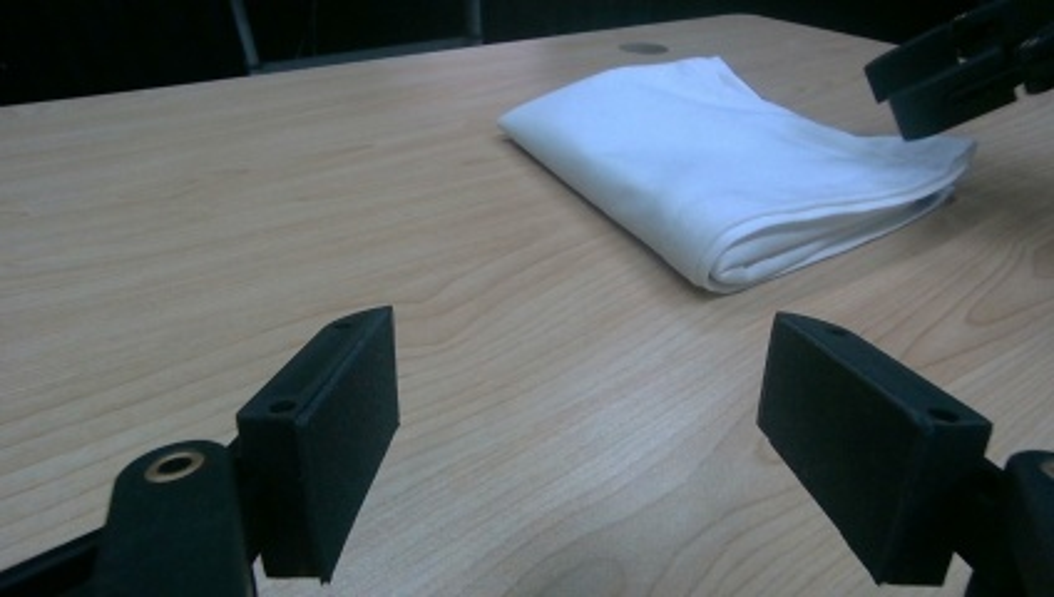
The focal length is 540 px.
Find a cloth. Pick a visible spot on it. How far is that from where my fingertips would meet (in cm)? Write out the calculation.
Where the fingertips would meet: pixel (573, 334), depth ≈ 11.4 cm
Cloth: pixel (732, 160), depth ≈ 25.2 cm
Ahead = object depth - fingertip depth = 25.2 - 11.4 = 13.8 cm
Right of the fingertips ≈ 8.6 cm
Down from the fingertips ≈ -7.3 cm
Total distance = √(ahead² + right² + down²) = √(13.8² + 8.6² + (-7.3)²) = 17.8 cm
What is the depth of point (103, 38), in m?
1.381
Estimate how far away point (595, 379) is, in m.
0.176
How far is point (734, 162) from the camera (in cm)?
25.1
